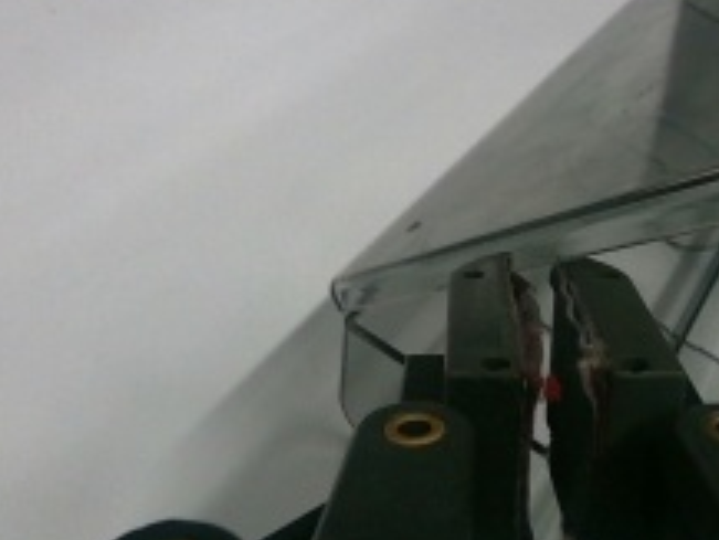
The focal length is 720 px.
closer to viewer the spot at (74,389) vs the spot at (336,253): The spot at (74,389).
3D dist the spot at (482,130) to the spot at (336,253): 7.9 cm.
the spot at (197,435) z distance from camera: 17.6 cm.
